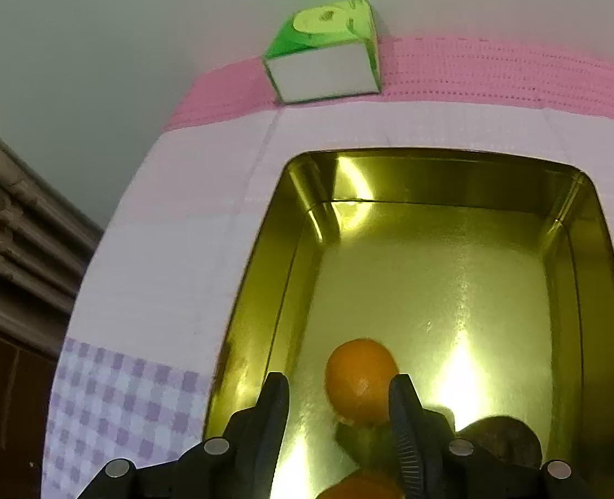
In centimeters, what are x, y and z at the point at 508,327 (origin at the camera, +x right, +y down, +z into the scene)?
(10.5, 3.8, 15.1)

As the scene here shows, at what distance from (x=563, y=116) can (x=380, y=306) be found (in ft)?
0.79

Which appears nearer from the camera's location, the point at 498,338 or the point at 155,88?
the point at 498,338

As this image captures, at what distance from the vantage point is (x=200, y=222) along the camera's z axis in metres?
0.26

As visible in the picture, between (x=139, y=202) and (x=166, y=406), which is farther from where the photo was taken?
(x=139, y=202)

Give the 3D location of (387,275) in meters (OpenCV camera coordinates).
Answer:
(0.046, 0.014, 0.188)

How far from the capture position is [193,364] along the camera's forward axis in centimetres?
19.3

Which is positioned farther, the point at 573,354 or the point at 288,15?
the point at 288,15

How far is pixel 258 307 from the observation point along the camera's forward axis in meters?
0.17

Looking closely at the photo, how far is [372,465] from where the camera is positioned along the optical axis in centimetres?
13.6

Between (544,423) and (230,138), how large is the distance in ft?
1.08

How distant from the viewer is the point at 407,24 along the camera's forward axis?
12.72 inches

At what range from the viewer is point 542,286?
15.5 cm

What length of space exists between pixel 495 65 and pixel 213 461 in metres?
0.39

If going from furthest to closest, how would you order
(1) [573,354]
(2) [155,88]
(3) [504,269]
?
(2) [155,88], (3) [504,269], (1) [573,354]

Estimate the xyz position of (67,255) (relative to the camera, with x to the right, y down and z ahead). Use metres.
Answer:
(-0.715, -0.008, 0.825)

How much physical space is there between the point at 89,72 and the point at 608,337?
70.0 cm

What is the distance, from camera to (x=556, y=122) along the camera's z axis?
21.6 cm

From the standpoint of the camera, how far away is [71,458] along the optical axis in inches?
7.24

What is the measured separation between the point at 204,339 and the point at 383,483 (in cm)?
13.5

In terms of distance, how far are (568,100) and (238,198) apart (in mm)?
315

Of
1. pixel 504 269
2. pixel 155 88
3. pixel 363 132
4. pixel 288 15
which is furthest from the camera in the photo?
pixel 155 88

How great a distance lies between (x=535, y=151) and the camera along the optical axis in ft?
0.68
